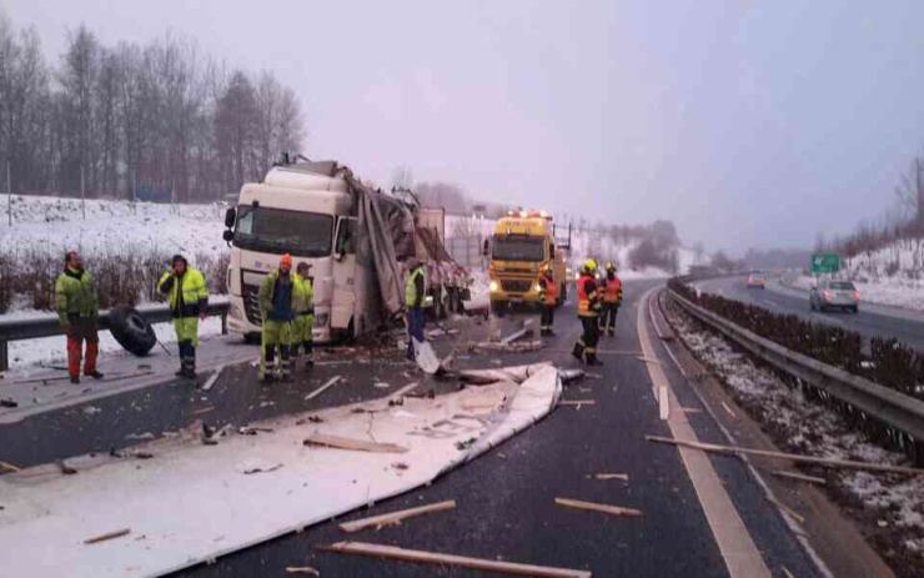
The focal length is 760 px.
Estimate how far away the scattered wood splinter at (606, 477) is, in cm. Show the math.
Edge pixels: (588, 475), (629, 477)
Real size: about 32.7 cm
Apparent size = sqrt((629 - 588)^2 + (477 - 475)^2) = 41 px
Distance = focal length * real size / apparent size = 760 * 32.7 / 41 = 606.1 cm
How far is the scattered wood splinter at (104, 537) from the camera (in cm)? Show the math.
Edge pixels: (83, 543), (130, 530)
Real size: about 29.3 cm
Apparent size = sqrt((130 - 83)^2 + (543 - 530)^2) = 49 px
Distance = focal length * real size / apparent size = 760 * 29.3 / 49 = 454.4 cm
